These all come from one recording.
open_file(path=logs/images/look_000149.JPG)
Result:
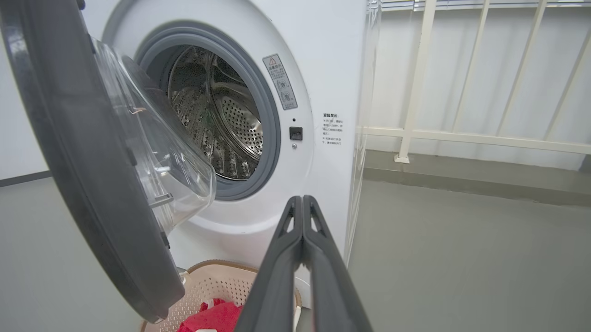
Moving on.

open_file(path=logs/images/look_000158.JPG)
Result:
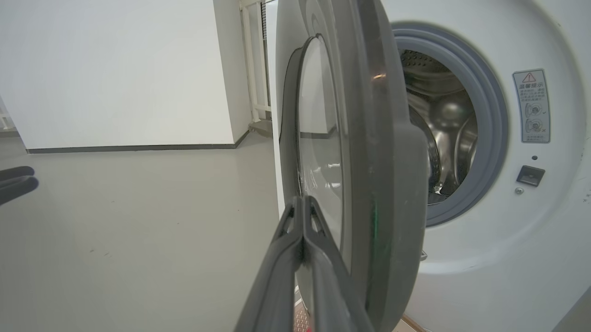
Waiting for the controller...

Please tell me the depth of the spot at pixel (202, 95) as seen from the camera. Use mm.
1678 mm.

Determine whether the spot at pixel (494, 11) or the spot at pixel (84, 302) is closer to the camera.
The spot at pixel (494, 11).

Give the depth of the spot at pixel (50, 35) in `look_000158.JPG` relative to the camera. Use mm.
1448 mm.

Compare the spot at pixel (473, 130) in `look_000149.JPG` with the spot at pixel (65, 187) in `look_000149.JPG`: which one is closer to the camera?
The spot at pixel (65, 187) in `look_000149.JPG`.

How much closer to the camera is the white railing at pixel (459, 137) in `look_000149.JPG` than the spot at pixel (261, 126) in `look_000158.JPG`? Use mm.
979 mm.

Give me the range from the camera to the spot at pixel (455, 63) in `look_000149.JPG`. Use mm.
932 mm.

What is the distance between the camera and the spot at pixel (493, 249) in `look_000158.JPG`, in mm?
292 mm.

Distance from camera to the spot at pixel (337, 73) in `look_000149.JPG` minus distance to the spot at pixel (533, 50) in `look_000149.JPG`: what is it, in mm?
-533 mm.

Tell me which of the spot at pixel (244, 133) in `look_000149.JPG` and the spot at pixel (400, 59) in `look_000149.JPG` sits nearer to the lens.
The spot at pixel (244, 133) in `look_000149.JPG`.

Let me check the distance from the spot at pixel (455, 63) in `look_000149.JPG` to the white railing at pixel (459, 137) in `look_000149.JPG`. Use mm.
322 mm.

